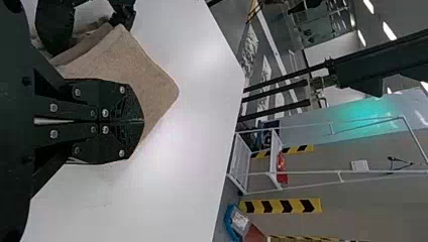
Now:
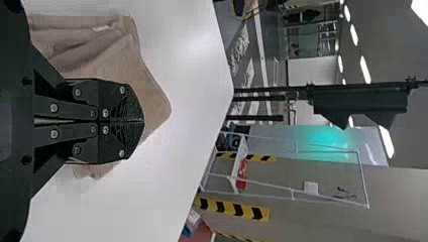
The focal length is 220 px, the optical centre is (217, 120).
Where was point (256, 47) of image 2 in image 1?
[267, 44]
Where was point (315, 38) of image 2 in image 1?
[327, 21]
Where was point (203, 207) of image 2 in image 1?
[250, 210]
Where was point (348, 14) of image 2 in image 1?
out of view
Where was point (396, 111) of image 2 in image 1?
out of view
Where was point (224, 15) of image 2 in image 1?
[227, 20]
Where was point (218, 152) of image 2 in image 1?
[252, 153]
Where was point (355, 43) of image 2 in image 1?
[372, 11]
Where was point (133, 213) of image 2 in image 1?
[160, 188]
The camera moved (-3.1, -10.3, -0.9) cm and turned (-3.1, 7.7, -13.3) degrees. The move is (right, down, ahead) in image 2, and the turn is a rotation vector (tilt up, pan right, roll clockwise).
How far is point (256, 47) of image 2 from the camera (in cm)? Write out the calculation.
Match in image 1: (267, 44)
Lens distortion: small
Without the rotation = (267, 44) rotated by (3.1, -7.7, 13.3) degrees = (255, 43)
Shift in y = 43 - 47 = -4 px, too small to triangulate
Depth by eye ~ 519.5 cm
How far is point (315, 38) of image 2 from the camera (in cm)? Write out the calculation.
Match in image 1: (327, 21)
Lens distortion: small
Without the rotation = (327, 21) rotated by (3.1, -7.7, 13.3) degrees = (314, 37)
Shift in x = 314 - 315 = -1 px, too small to triangulate
Depth by eye ~ 805.3 cm
